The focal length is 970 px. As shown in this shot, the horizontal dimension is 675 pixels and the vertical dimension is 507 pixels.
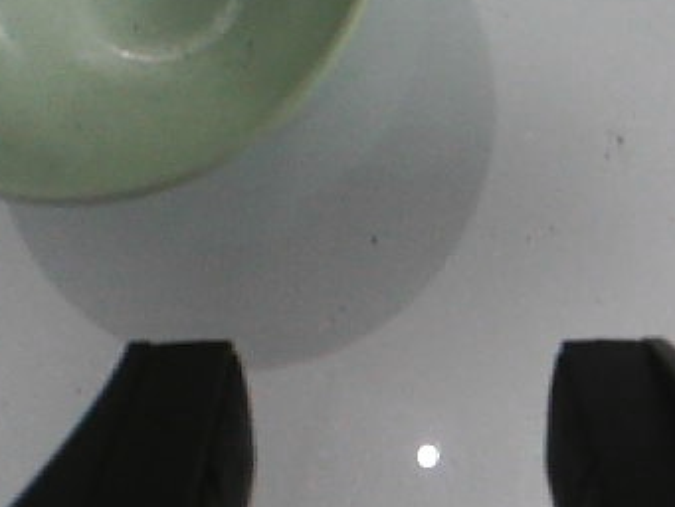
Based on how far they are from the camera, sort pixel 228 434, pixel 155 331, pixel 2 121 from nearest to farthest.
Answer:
pixel 228 434 < pixel 2 121 < pixel 155 331

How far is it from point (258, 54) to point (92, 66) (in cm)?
4.7

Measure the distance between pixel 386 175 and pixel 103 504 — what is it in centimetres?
17.8

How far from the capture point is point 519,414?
0.836 ft

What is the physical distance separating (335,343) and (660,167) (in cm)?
9.7

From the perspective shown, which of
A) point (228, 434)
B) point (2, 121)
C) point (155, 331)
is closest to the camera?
point (228, 434)

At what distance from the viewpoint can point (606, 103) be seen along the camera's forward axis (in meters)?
0.253

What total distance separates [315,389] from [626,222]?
9.2 cm

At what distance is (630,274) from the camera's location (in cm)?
25.2

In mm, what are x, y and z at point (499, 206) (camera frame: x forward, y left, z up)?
(256, -43, 12)

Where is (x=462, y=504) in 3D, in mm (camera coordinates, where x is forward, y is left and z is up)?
(257, -32, -63)

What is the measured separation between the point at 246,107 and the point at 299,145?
1.8 cm

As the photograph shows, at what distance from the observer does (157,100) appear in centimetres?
26.5

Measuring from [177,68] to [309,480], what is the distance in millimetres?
116

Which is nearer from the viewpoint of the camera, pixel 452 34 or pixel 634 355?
pixel 634 355

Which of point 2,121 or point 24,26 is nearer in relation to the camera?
point 2,121

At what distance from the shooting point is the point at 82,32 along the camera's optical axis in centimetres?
27.0

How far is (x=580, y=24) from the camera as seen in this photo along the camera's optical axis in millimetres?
254

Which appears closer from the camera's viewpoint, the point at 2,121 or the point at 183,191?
the point at 2,121

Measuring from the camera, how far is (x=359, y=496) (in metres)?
0.260

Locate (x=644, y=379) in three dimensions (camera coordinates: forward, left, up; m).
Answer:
(0.102, -0.032, -0.013)

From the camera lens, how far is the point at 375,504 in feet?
0.851

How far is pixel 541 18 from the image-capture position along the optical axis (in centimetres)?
25.5
